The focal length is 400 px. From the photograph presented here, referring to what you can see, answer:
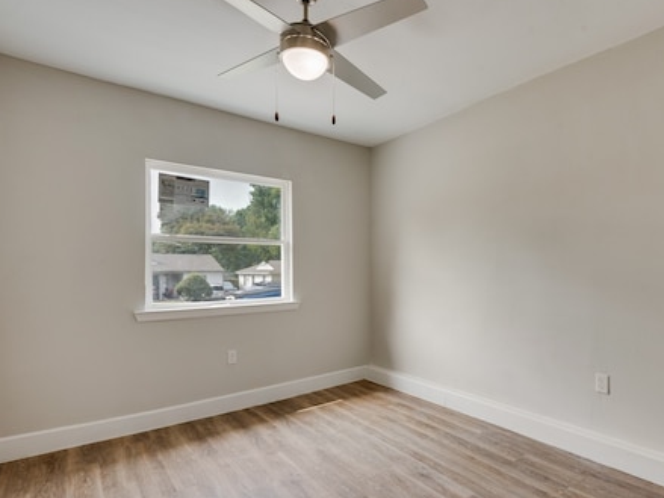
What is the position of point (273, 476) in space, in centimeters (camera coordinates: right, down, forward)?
(-33, 132, 230)

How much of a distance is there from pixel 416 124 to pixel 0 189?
302 centimetres

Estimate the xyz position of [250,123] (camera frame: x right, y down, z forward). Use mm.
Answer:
(-670, -1074, 3671)

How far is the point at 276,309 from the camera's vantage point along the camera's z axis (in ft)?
12.1

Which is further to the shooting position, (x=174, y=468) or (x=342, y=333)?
(x=342, y=333)

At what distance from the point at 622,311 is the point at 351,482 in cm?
187

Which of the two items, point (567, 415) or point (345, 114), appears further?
point (345, 114)

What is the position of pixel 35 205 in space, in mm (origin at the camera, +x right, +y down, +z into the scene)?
(-1860, -264, 2875)

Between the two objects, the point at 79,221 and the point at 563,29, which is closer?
the point at 563,29

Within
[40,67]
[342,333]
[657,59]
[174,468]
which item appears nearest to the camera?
[657,59]

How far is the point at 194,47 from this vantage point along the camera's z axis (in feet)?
8.48

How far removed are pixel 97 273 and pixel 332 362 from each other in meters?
2.13

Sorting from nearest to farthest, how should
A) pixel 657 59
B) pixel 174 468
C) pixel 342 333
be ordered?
pixel 657 59 → pixel 174 468 → pixel 342 333

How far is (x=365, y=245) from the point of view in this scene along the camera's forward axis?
14.1ft

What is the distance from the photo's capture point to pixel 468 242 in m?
3.16

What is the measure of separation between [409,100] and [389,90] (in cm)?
24

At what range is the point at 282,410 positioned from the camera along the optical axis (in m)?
3.36

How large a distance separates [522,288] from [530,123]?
1.18m

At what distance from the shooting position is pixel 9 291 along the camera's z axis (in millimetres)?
2775

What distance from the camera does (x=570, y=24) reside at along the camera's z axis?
2101 millimetres

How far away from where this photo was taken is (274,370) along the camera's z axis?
3.66 m

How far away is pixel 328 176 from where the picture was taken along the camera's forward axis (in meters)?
4.08

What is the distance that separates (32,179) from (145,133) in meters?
0.76
